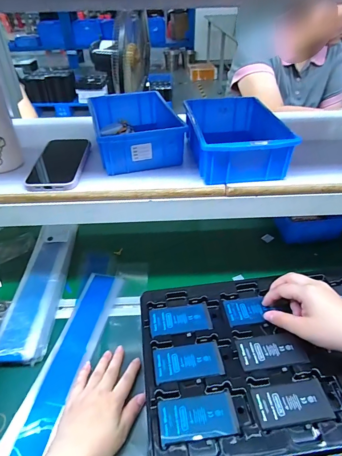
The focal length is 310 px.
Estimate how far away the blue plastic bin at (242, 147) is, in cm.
50.1
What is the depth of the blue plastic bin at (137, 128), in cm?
53.3
